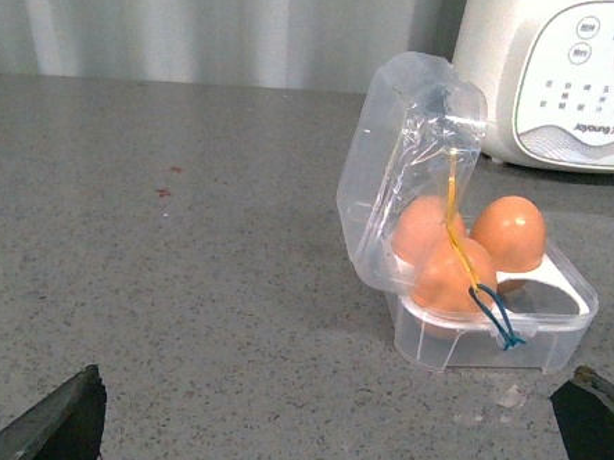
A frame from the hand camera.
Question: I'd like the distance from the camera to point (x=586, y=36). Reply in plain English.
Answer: The camera sees point (x=586, y=36) at a depth of 44.7 centimeters.

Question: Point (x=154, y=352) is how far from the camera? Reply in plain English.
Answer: Point (x=154, y=352) is at a depth of 26.9 centimeters.

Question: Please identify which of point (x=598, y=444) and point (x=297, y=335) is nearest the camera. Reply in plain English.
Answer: Of point (x=598, y=444) and point (x=297, y=335), the shallower in depth is point (x=598, y=444).

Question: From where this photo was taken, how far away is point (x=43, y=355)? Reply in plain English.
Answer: In camera coordinates, point (x=43, y=355) has a depth of 26.1 centimeters.

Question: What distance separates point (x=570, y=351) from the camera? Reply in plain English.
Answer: Relative to the camera, point (x=570, y=351) sits at a depth of 27.6 centimeters.

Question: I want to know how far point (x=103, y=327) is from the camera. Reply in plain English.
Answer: From where the picture was taken, point (x=103, y=327) is about 28.4 centimeters away.

